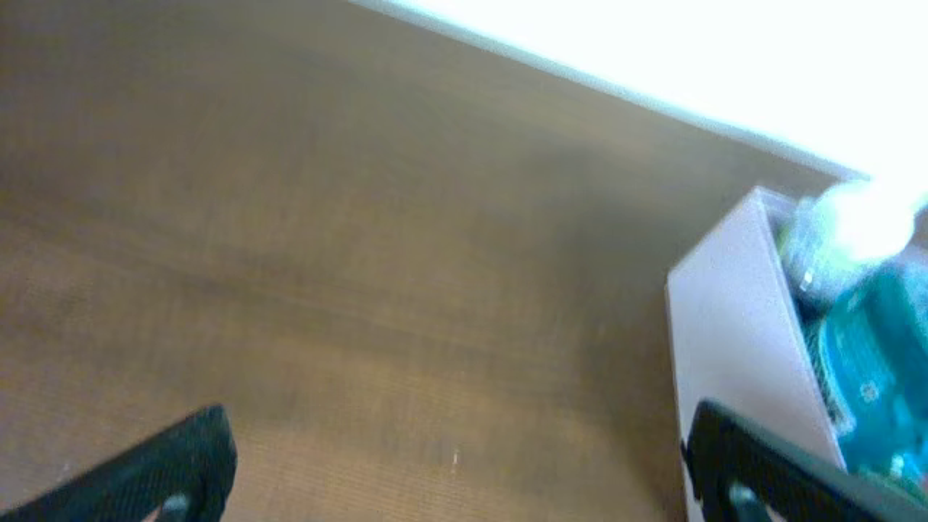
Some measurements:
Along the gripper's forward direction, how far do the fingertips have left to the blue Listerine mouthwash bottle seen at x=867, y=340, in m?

0.092

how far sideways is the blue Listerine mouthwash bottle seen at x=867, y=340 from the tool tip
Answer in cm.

right by 17.1

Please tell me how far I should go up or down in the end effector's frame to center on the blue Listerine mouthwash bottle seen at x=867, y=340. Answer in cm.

down by 4.5

